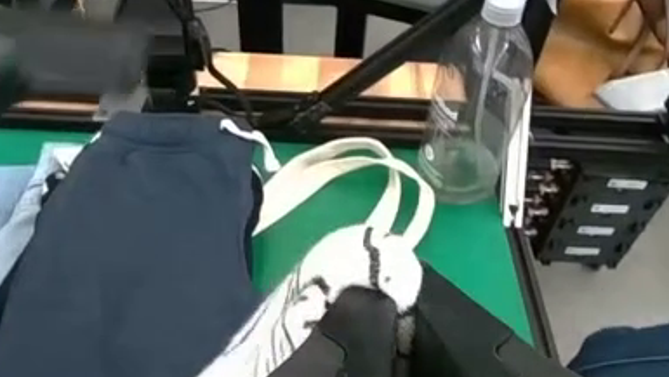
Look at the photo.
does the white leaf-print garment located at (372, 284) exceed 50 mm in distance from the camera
Yep
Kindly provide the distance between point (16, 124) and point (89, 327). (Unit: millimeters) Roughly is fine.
350
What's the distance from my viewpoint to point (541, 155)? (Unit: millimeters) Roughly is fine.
648
